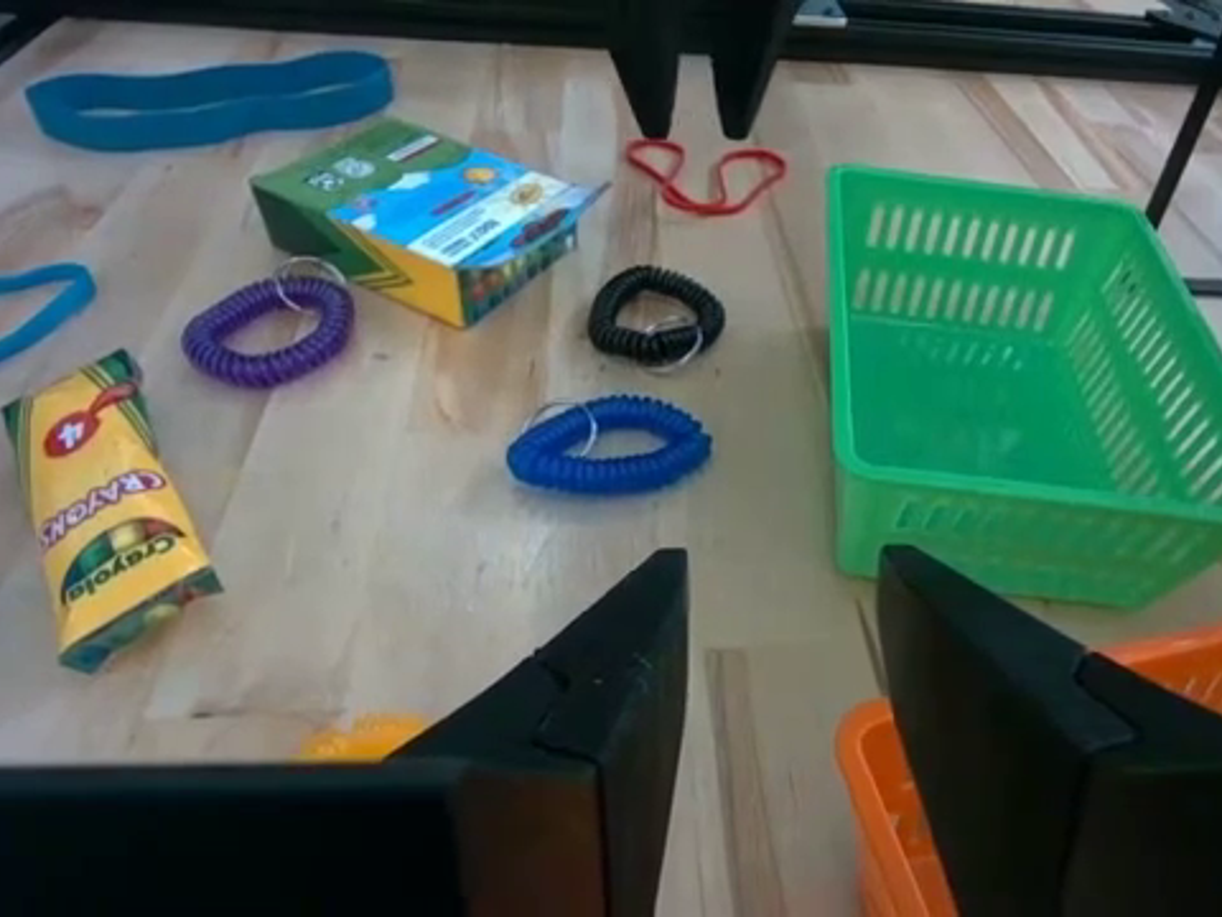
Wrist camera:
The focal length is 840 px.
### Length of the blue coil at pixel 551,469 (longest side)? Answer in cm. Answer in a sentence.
It comes to about 5.9 centimeters.

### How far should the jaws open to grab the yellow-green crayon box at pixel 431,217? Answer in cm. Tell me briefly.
Best guess: 10.7 centimeters.

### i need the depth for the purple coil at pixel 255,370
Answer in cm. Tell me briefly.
Depth: 26.4 centimeters.

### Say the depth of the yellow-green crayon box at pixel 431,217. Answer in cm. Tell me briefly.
Close to 29.8 centimeters.

